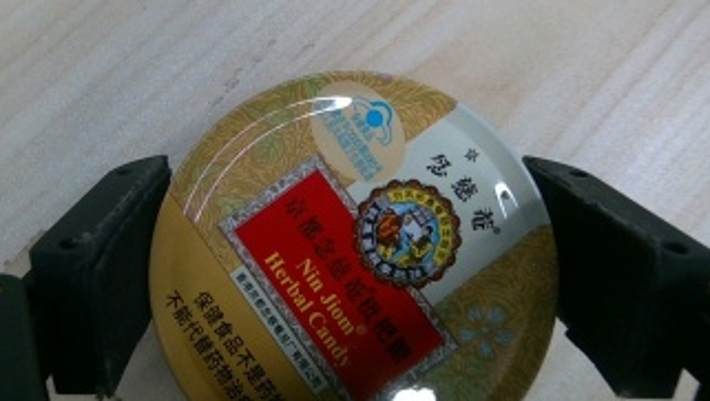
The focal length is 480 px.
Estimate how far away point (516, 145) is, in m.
0.111
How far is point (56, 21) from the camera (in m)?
0.114
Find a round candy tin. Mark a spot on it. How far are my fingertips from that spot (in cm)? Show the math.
Where the fingertips would meet: pixel (341, 187), depth ≈ 11.4 cm
Round candy tin: pixel (355, 271), depth ≈ 7.2 cm
Ahead = object depth - fingertip depth = 7.2 - 11.4 = -4.2 cm
Right of the fingertips ≈ -0.1 cm
Down from the fingertips ≈ 1.0 cm
Distance = √(ahead² + right² + down²) = √((-4.2)² + (-0.1)² + 1.0²) = 4.3 cm
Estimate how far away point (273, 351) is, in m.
0.079
